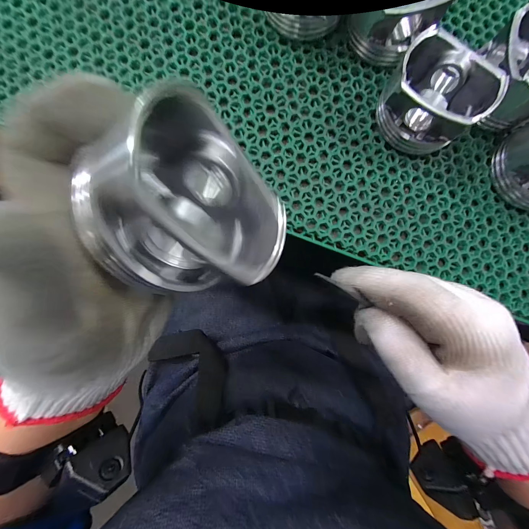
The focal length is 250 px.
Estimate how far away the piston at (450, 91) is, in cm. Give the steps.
Endpoints: (473, 50), (401, 152)
Real span ≈ 10.3 cm
Span in pixels = sqrt((473 - 401)^2 + (152 - 50)^2) = 125 px
Depth = focal length * real span / span in pixels = 250 * 10.3 / 125 = 20.6 cm
